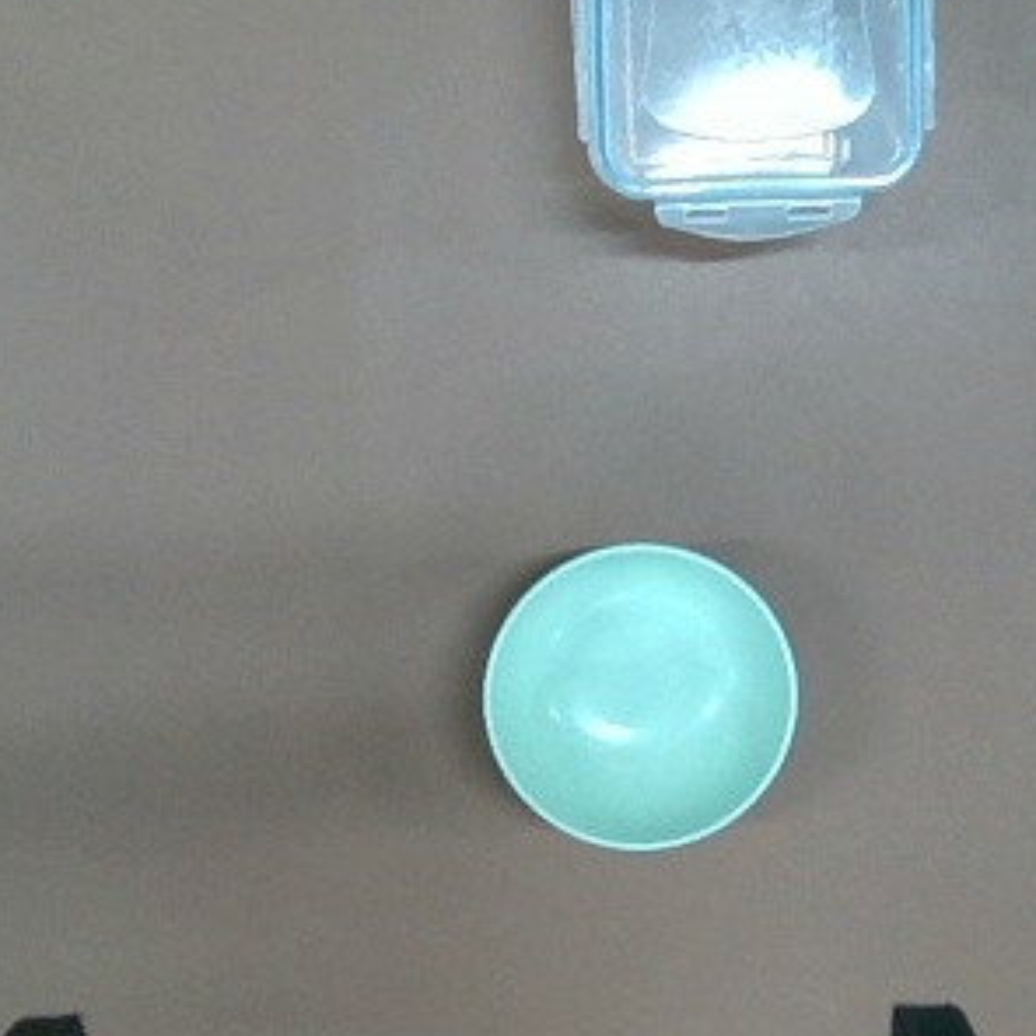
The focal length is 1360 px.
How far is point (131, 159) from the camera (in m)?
0.59
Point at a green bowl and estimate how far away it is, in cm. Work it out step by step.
Location: (638, 694)
Edges: (484, 698), (796, 698)
Size in the image = 796 - 484 = 312 px
Actual size ≈ 13.9 cm
Distance from the camera = focal length · actual size / size in the image = 1360 · 13.9 / 312 = 60.6 cm
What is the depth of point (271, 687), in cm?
62.7
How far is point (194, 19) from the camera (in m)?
0.58
